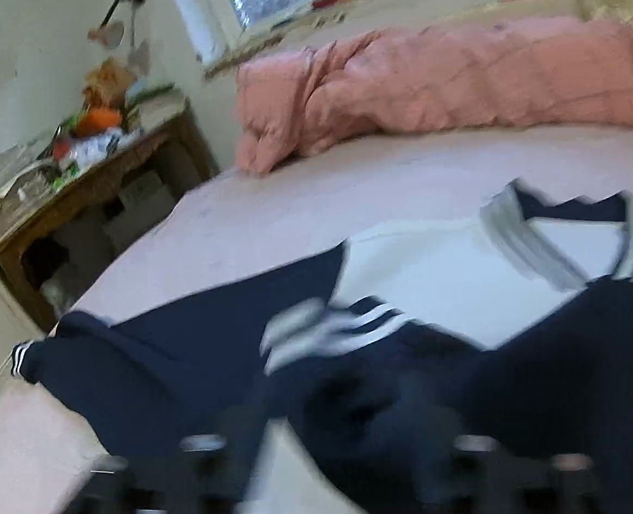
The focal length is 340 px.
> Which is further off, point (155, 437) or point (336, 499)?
point (155, 437)
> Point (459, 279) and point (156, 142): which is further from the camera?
point (156, 142)
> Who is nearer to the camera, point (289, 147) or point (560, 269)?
point (560, 269)
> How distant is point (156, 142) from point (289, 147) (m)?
0.732
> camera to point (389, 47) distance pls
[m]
0.541
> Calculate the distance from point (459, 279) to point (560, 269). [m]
0.079
